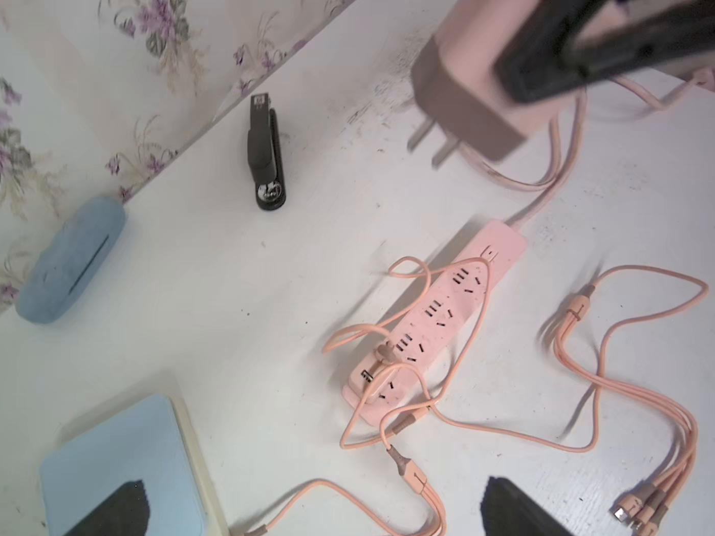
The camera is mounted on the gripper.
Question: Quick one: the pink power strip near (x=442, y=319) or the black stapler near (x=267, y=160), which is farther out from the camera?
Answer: The black stapler is the farther one.

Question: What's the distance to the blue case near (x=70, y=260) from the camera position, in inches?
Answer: The camera is 15.2 in from the blue case near (x=70, y=260).

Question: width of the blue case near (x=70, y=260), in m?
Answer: Looks like 0.060 m.

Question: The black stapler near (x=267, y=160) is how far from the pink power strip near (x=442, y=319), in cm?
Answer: I'd say 23.8 cm.

